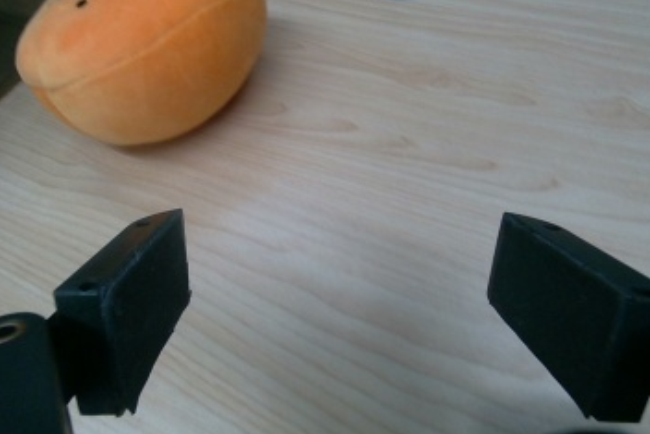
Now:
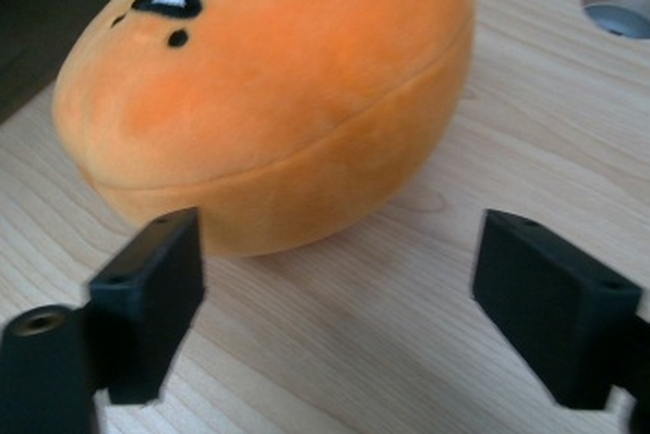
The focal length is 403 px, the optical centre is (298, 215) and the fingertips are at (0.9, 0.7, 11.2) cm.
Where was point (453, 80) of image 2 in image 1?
[240, 9]
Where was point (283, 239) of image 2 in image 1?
[159, 104]
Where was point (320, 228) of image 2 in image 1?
[180, 96]
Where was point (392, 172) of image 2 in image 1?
[209, 58]
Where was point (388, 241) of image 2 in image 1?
[249, 133]
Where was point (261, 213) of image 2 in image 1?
[139, 84]
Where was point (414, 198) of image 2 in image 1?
[265, 108]
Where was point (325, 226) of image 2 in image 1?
[186, 101]
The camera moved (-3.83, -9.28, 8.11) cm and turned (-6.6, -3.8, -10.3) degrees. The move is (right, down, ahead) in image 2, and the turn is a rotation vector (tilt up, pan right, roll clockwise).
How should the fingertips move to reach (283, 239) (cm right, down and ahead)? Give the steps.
In image 1: (159, 104)
Lens distortion: small
With the camera's turn undone = (159, 104) rotated by (6.6, 3.8, 10.3) degrees = (210, 33)
Parallax in y = 33 - 239 = -206 px
Pixels from centre = 33 - 215 = -182 px
Depth = (focal length * move down - pixels from centre * move ahead) / parallax = (403 * (-9.28) - (-182) * 8.11) / (-206) = (-3739.84 - (-1476.02)) / (-206) = -2263.82 / (-206) = 11.0 cm
Right of the camera = (x - centre x) * depth / focal length = (283 - 298) * 11.0 / 403 = -0.4 cm
Down from the camera = (y - centre y) * depth / focal length = (239 - 215) * 11.0 / 403 = 0.7 cm
From the fingertips = (right, down, depth) - fingertips = (-0.4, 0.7, 11.0) - (0.9, 0.7, 11.2) = (-1.3, 0.0, -0.2) cm
Between the fingers? yes
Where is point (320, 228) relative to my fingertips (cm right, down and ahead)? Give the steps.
In image 1: (180, 96)
Lens distortion: small
With the camera's turn undone = (180, 96) rotated by (6.6, 3.8, 10.3) degrees = (232, 28)
Parallax in y = 28 - 228 = -200 px
Pixels from centre = 28 - 215 = -187 px
Depth = (focal length * move down - pixels from centre * move ahead) / parallax = (403 * (-9.28) - (-187) * 8.11) / (-200) = (-3739.84 - (-1516.57)) / (-200) = -2223.27 / (-200) = 11.1 cm
Right of the camera = (x - centre x) * depth / focal length = (320 - 298) * 11.1 / 403 = 0.6 cm
Down from the camera = (y - centre y) * depth / focal length = (228 - 215) * 11.1 / 403 = 0.4 cm
From the fingertips = (right, down, depth) - fingertips = (0.6, 0.4, 11.1) - (0.9, 0.7, 11.2) = (-0.3, -0.3, -0.1) cm
Between the fingers? yes
